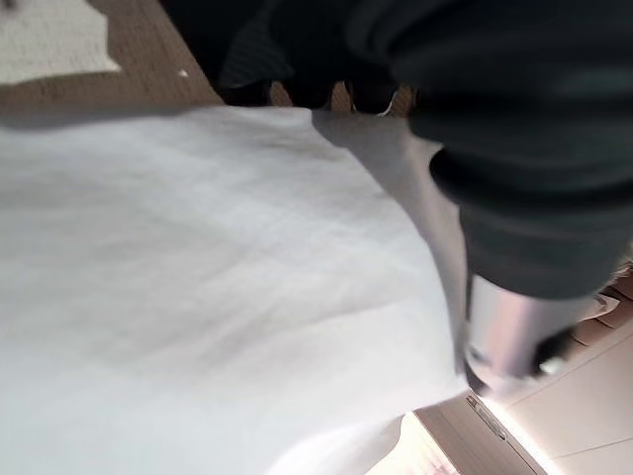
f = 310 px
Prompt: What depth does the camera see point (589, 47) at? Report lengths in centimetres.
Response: 10.3

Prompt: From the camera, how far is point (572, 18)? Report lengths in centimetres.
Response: 10.0

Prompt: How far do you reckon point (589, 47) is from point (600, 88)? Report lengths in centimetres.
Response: 1.5

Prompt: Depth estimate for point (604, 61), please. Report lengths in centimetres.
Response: 10.4

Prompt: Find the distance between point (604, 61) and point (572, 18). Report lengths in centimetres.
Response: 1.9

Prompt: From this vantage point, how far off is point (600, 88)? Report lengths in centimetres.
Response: 10.9

